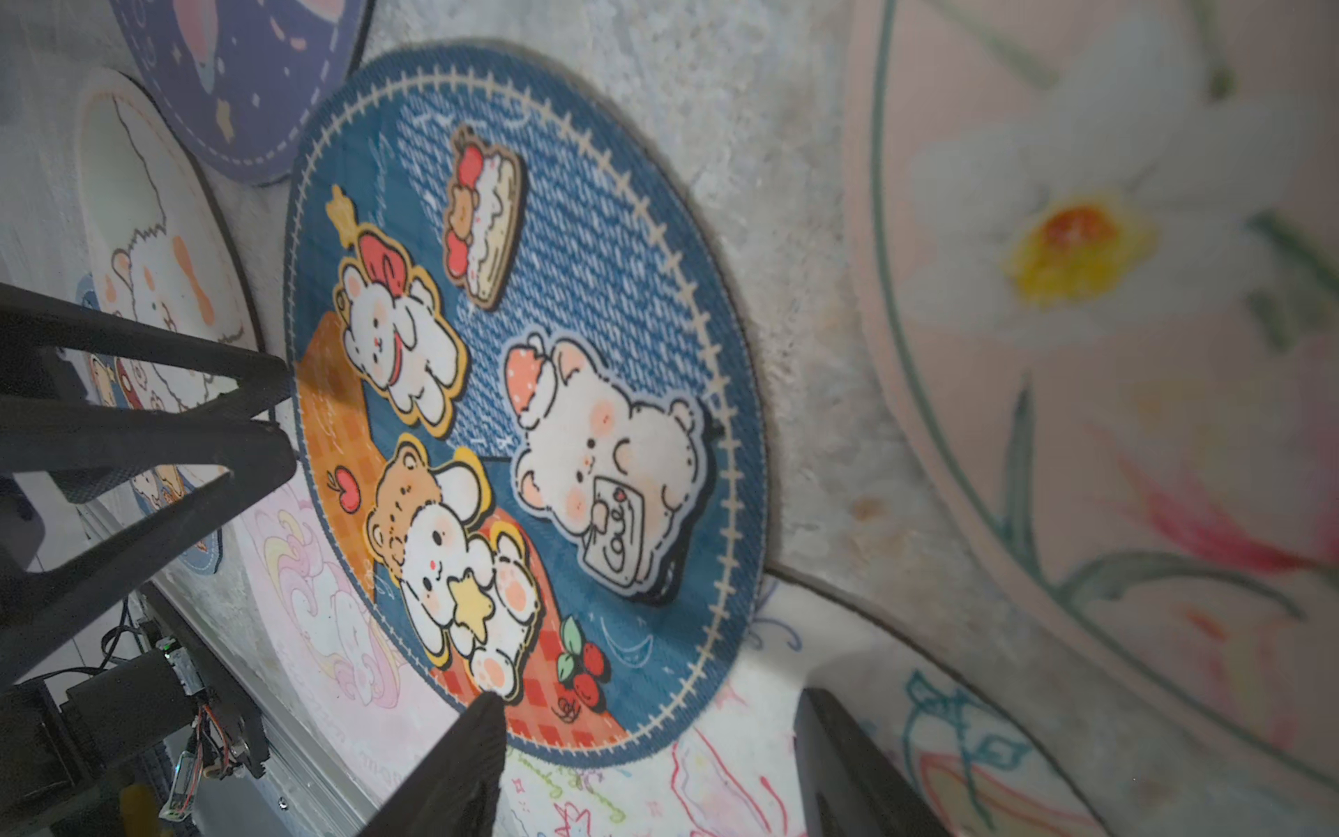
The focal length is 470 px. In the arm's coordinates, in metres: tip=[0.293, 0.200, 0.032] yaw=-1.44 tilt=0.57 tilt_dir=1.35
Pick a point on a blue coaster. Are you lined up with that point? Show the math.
Blue coaster: pixel (532, 413)
Spot straight below the gripper: (695, 648)
Offset right in the image ≈ -0.046 m
Offset up in the image ≈ 0.047 m
Image right, in the arm's axes = (cos(yaw), sin(yaw)) = (cos(-1.44), sin(-1.44)) = (0.130, -0.991)
Image up, in the arm's axes = (-sin(yaw), cos(yaw)) = (0.991, 0.130)
Move = offset right * image right + offset up * image up = -0.046 * (0.130, -0.991) + 0.047 * (0.991, 0.130) = (0.041, 0.052) m
Target = tip + move = (0.293, 0.200) + (0.041, 0.052) = (0.334, 0.252) m
Distance to move = sqrt(0.041^2 + 0.052^2) = 0.066 m
Lined up (within 0.02 m)? 0.066 >= 0.02, so no
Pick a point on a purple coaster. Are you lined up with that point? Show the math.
Purple coaster: pixel (244, 65)
Spot straight below the gripper: (695, 648)
Offset right in the image ≈ -0.154 m
Offset up in the image ≈ 0.137 m
Image right, in the arm's axes = (cos(yaw), sin(yaw)) = (cos(-1.44), sin(-1.44)) = (0.130, -0.991)
Image up, in the arm's axes = (-sin(yaw), cos(yaw)) = (0.991, 0.130)
Move = offset right * image right + offset up * image up = -0.154 * (0.130, -0.991) + 0.137 * (0.991, 0.130) = (0.116, 0.170) m
Target = tip + move = (0.293, 0.200) + (0.116, 0.170) = (0.409, 0.370) m
Distance to move = sqrt(0.116^2 + 0.170^2) = 0.206 m
Lined up (within 0.02 m)? 0.206 >= 0.02, so no
